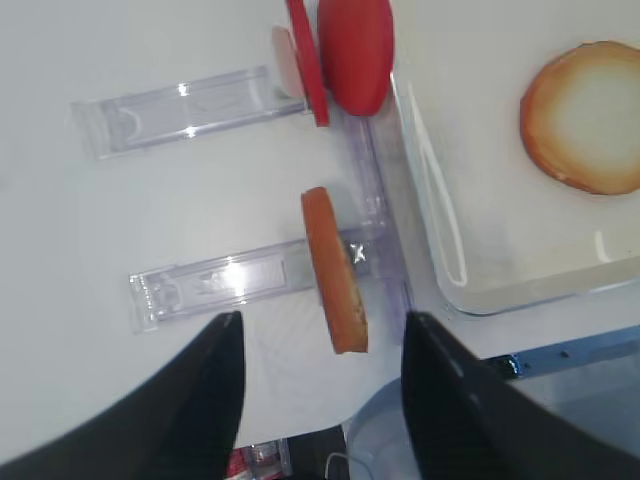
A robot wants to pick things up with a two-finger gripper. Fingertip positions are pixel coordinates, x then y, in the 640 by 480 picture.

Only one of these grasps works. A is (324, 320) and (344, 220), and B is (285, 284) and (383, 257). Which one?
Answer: B

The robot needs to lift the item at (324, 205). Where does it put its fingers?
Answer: [[295, 277], [372, 259]]

